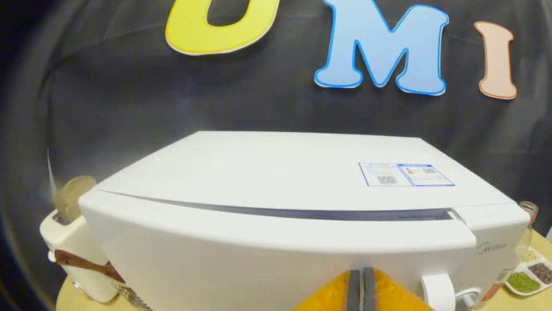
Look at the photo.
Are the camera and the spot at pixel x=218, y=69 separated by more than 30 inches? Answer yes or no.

No

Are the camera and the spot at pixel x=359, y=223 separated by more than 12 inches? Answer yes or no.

No

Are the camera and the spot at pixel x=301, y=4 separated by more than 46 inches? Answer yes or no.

No

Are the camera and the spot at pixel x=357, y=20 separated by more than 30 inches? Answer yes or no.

No

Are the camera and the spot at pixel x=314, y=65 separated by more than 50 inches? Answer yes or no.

No

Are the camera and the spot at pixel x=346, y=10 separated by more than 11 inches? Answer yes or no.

Yes

